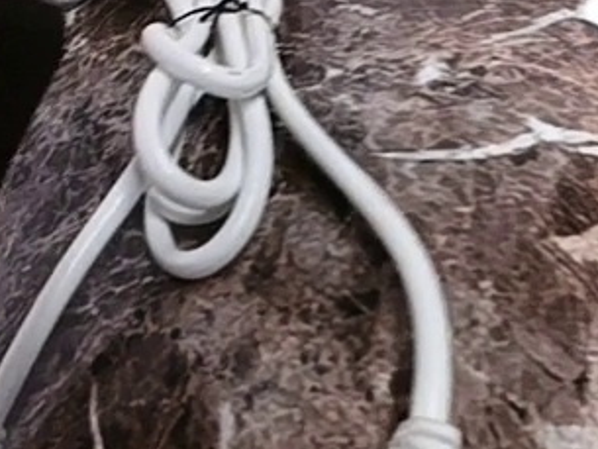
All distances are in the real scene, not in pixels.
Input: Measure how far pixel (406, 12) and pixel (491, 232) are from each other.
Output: About 103 millimetres.
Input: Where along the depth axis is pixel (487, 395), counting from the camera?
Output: Close to 133 millimetres.
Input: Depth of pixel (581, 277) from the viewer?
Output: About 146 millimetres.
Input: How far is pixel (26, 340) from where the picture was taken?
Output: 159 millimetres.
